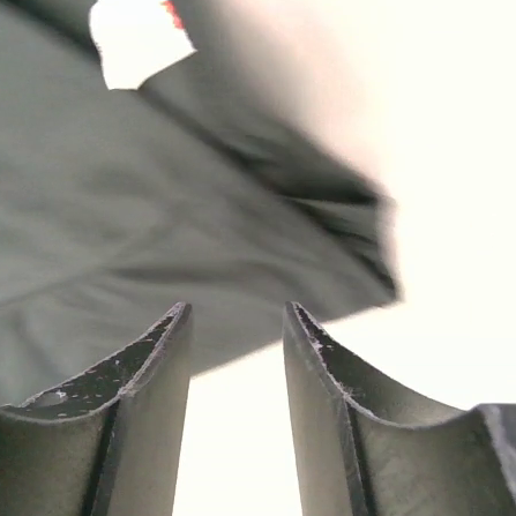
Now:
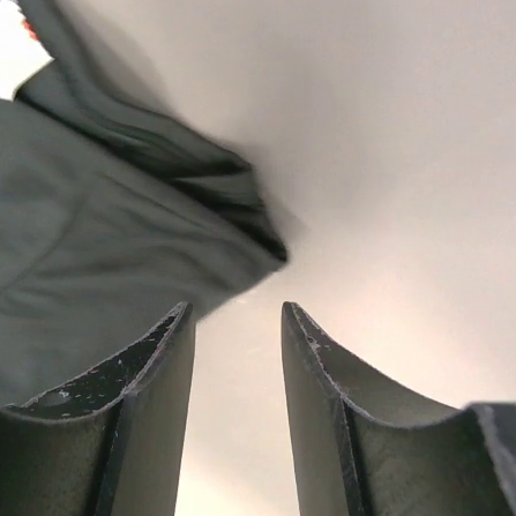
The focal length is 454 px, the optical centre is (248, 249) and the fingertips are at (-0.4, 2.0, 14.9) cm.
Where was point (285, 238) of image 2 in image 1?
[399, 273]
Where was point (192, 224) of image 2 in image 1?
[303, 247]
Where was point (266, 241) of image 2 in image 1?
[380, 275]
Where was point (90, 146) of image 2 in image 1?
[209, 152]
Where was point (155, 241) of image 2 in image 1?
[255, 259]
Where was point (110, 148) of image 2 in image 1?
[232, 158]
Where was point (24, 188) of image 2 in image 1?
[117, 184]
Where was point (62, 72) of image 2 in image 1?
[202, 67]
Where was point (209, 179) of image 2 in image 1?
[335, 206]
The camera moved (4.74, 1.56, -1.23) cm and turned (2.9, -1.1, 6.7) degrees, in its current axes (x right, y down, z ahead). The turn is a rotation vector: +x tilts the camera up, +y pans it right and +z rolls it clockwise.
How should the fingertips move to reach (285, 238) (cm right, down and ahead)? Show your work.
In image 1: (399, 273)
Lens distortion: small
With the camera's turn undone = (399, 273) rotated by (-2.9, 1.1, -6.7) degrees = (412, 278)
Parallax in x = 412 - 285 = 127 px
Pixels from centre = 412 - 248 = 164 px
Depth = (focal length * move right - pixels from centre * move ahead) / parallax = (454 * 4.74 - 164 * (-1.23)) / 127 = (2151.96 - (-201.72)) / 127 = 2353.68 / 127 = 18.5 cm
Right of the camera = (x - centre x) * depth / focal length = (285 - 248) * 18.5 / 454 = 1.5 cm
Down from the camera = (y - centre y) * depth / focal length = (238 - 249) * 18.5 / 454 = -0.4 cm
Offset = (right, down, depth) - fingertips = (1.5, -0.4, 18.5) - (-0.4, 2.0, 14.9) = (1.9, -2.4, 3.6) cm
Between the fingers? no
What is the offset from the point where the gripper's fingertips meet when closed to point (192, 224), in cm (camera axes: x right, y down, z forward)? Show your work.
In image 1: (303, 247)
Lens distortion: small
With the camera's turn undone = (303, 247) rotated by (-2.9, 1.1, -6.7) degrees = (313, 263)
Parallax in x = 313 - 192 = 121 px
Pixels from centre = 313 - 248 = 65 px
Depth = (focal length * move right - pixels from centre * move ahead) / parallax = (454 * 4.74 - 65 * (-1.23)) / 121 = (2151.96 - (-79.95)) / 121 = 2231.91 / 121 = 18.4 cm
Right of the camera = (x - centre x) * depth / focal length = (192 - 248) * 18.4 / 454 = -2.3 cm
Down from the camera = (y - centre y) * depth / focal length = (224 - 249) * 18.4 / 454 = -1.0 cm
Offset = (right, down, depth) - fingertips = (-2.3, -1.0, 18.4) - (-0.4, 2.0, 14.9) = (-1.9, -3.0, 3.5) cm
Between the fingers? no
